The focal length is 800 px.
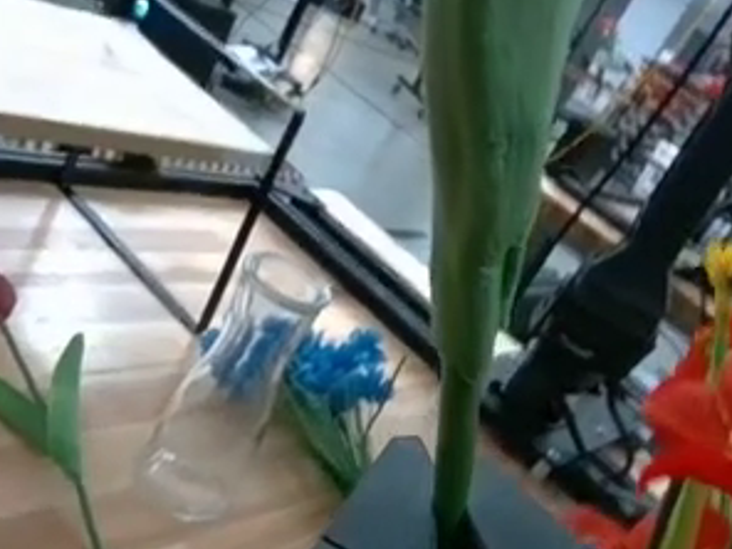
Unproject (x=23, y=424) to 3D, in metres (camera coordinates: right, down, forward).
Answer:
(-0.182, 0.080, 0.419)

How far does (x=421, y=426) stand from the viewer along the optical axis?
2.073ft

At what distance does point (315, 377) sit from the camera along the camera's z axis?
1.837ft

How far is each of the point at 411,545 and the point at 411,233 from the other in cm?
373.2

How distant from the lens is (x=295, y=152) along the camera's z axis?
395.9 centimetres

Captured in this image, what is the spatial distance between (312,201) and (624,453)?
42.0 cm

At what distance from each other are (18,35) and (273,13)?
14.920 ft

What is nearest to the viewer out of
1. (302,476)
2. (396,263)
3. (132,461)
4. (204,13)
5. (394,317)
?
(132,461)

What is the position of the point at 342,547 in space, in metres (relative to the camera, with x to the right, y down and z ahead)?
(-0.002, 0.025, 0.071)

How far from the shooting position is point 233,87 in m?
4.281

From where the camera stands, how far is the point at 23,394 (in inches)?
17.44

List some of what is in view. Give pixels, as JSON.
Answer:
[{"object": "green stem", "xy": [488, 186]}]

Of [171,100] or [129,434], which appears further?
[171,100]

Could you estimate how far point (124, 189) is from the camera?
0.737m

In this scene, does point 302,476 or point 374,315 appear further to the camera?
point 374,315

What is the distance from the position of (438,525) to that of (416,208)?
160.47 inches

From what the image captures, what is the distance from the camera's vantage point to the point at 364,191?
155.64 inches

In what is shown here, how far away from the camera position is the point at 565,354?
0.662 metres
